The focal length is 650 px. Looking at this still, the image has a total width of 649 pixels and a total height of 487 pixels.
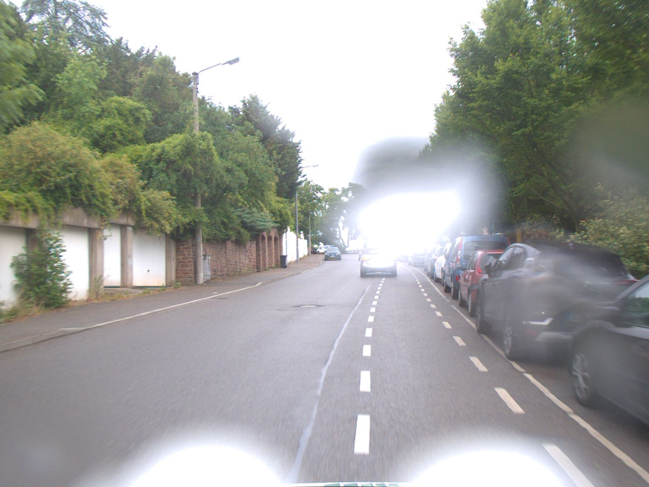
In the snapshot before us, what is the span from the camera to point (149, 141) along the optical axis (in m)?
32.6

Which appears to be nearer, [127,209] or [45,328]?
[45,328]

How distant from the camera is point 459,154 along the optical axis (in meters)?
22.8

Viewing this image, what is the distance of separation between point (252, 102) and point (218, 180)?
31.3 meters

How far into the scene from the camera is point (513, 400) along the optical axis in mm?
6516

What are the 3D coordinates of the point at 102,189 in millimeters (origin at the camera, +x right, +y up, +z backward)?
(-6747, 1553, -20073)

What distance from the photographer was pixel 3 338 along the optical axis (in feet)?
34.2

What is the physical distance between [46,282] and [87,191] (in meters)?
3.79

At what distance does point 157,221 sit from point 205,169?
3.98 meters

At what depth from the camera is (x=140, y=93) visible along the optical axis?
30.9 m

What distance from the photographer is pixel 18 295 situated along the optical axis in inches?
639

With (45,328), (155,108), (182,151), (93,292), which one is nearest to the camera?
(45,328)

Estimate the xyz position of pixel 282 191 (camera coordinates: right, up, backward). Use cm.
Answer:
(-367, 430, -5720)

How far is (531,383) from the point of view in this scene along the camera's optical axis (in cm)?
732

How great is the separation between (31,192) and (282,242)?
112 feet

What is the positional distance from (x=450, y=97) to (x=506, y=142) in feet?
6.29

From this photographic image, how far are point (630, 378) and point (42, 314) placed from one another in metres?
13.8

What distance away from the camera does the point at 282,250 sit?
50.9 metres

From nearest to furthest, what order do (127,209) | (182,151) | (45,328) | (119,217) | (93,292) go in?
(45,328), (93,292), (119,217), (127,209), (182,151)

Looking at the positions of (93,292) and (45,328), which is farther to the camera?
(93,292)

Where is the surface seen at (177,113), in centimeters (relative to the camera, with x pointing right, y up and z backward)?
(-770, 650, -3436)

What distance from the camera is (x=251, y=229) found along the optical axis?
39286mm

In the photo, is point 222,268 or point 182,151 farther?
point 222,268
